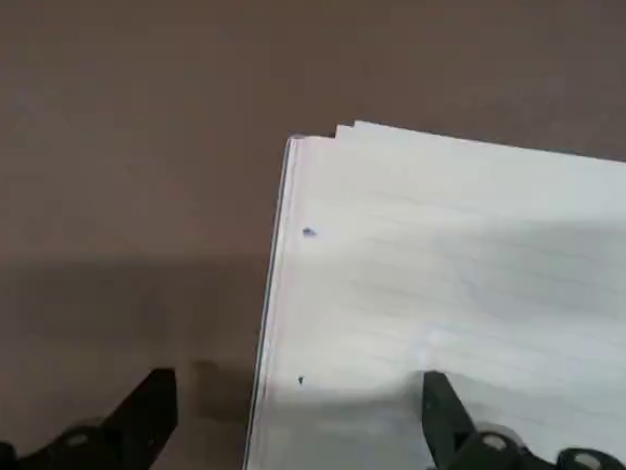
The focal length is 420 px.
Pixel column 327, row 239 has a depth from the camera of 5.8 inches.
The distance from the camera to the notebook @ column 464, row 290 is 5.6 inches.
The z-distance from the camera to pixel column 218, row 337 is 6.2 inches.
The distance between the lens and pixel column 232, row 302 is 6.2 inches.
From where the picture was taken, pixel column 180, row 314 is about 6.3 inches away.
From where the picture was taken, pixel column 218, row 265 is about 6.2 inches away.
